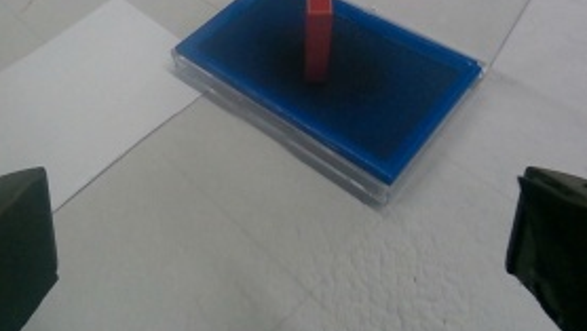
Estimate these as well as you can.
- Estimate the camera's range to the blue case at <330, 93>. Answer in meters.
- 0.224 meters
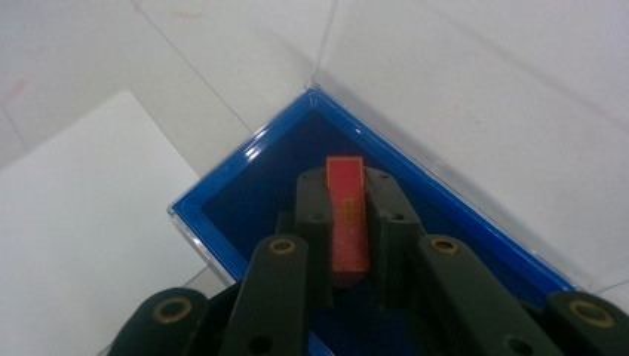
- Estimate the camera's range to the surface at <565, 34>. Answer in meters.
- 0.177 meters
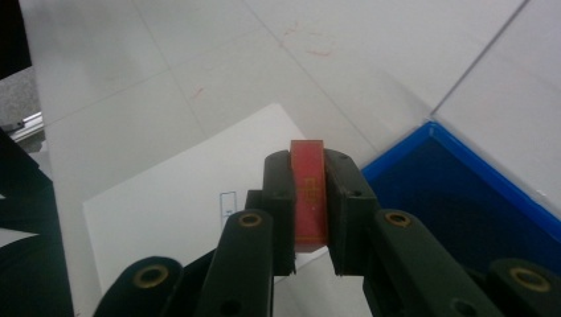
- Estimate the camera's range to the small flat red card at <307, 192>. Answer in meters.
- 0.091 meters
